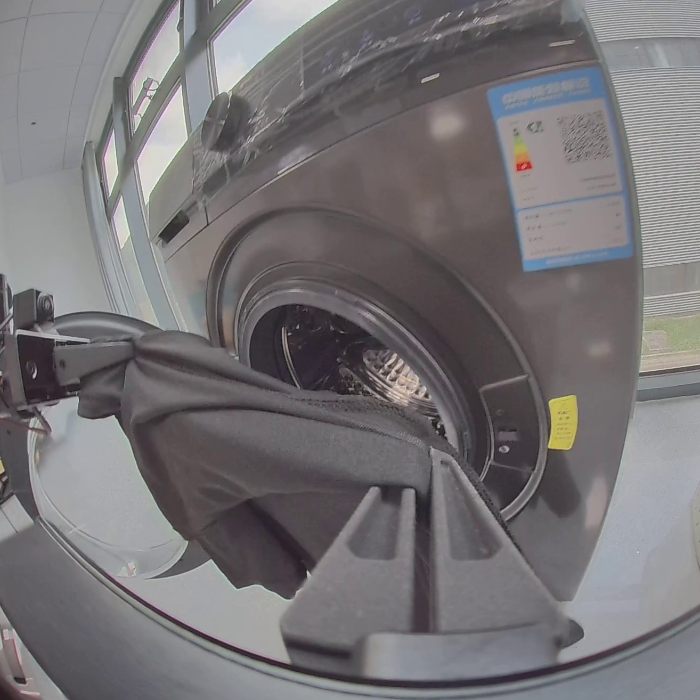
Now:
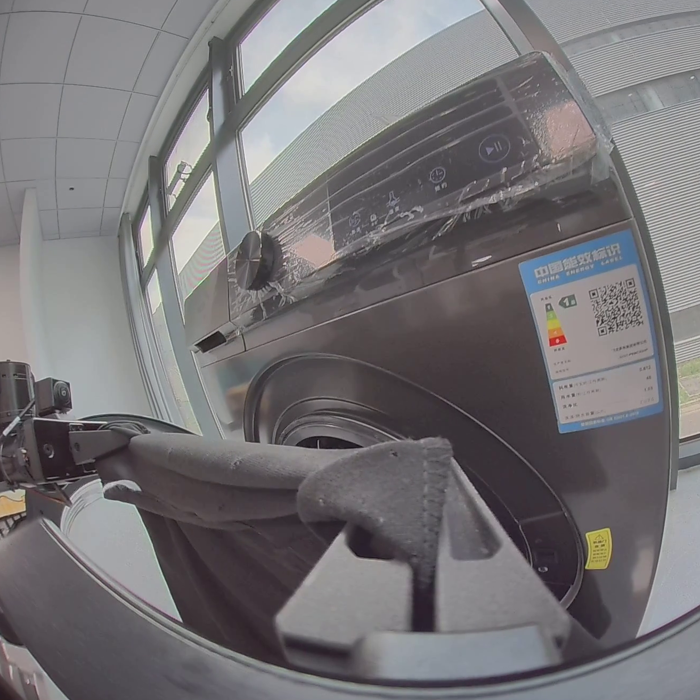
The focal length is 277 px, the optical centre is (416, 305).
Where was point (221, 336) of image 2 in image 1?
[184, 217]
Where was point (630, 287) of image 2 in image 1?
[598, 119]
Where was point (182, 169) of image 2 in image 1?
[149, 85]
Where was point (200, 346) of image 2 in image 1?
[162, 236]
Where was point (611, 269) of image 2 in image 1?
[580, 100]
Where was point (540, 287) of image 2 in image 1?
[508, 112]
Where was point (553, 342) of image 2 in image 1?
[519, 168]
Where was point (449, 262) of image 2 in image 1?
[418, 90]
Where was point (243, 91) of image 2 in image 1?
[217, 0]
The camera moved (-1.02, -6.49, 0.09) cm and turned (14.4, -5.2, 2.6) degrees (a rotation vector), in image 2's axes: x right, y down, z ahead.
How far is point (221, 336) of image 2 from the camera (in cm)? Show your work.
In image 1: (184, 217)
Lens distortion: too large to triangulate
Estimated depth ≈ 31.9 cm
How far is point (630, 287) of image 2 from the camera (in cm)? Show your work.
In image 1: (598, 119)
Lens distortion: too large to triangulate
Estimated depth ≈ 12.7 cm
